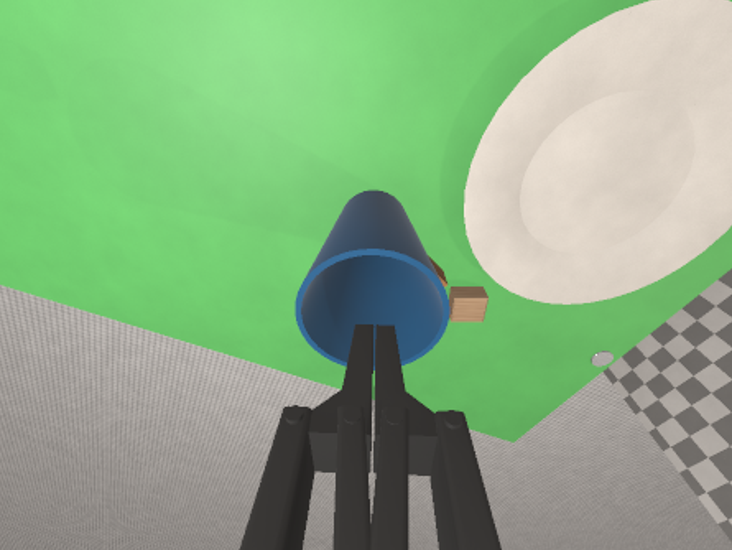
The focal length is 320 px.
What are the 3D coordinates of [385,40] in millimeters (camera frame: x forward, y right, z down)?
(191, 12, -137)

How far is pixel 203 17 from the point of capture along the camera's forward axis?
187 millimetres

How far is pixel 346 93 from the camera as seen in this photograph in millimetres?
205

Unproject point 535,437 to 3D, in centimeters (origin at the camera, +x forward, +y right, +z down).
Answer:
(147.8, 78.3, 74.9)

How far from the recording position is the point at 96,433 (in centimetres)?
155.8

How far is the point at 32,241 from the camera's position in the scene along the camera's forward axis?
268 millimetres

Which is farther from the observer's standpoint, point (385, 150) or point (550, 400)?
point (550, 400)

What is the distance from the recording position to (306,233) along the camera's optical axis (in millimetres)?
257

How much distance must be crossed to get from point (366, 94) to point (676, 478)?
2.433 meters

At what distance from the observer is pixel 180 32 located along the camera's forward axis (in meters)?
0.191

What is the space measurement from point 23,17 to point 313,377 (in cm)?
33.5

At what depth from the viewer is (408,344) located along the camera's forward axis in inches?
6.87

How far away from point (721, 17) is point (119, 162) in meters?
0.370

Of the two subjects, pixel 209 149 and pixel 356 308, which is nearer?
pixel 356 308

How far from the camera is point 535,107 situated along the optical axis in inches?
7.73

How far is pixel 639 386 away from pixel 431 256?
25.15 inches

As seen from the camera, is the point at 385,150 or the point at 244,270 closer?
the point at 385,150

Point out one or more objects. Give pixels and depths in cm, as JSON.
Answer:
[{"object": "cup", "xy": [372, 282], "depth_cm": 22.8}, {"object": "plate", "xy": [629, 150], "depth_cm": 21.5}, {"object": "block", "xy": [467, 303], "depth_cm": 26.6}, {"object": "coin", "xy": [602, 358], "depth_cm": 31.8}]
